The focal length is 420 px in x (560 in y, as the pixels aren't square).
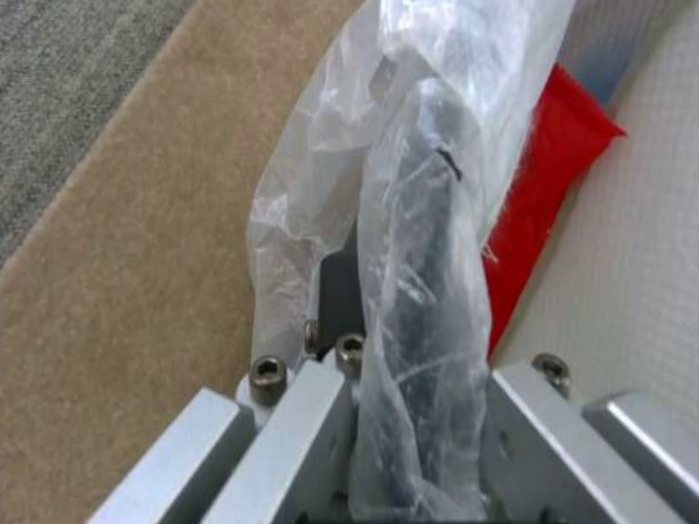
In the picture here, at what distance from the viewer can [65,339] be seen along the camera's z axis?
0.305 metres

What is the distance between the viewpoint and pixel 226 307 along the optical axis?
0.355m

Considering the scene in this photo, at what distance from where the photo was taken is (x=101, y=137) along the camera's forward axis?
35.6 centimetres

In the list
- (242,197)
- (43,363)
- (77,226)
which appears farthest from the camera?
(242,197)

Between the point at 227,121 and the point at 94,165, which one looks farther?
the point at 227,121

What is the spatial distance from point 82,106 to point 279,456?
0.392 metres

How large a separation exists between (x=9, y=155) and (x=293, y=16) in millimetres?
291

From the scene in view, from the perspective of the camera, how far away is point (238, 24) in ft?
1.446

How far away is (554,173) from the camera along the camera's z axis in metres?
0.173

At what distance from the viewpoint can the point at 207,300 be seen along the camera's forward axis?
13.82 inches

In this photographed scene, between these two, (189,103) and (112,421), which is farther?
(189,103)

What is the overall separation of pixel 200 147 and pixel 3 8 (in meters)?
0.196

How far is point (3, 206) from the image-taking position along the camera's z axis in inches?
12.64

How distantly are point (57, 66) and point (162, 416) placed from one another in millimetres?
256

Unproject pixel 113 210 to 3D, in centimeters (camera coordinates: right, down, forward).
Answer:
(-19.5, -3.2, 34.3)

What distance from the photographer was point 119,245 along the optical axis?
338mm

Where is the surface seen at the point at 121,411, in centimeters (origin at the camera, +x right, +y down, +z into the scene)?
(-16.6, 8.2, 30.6)
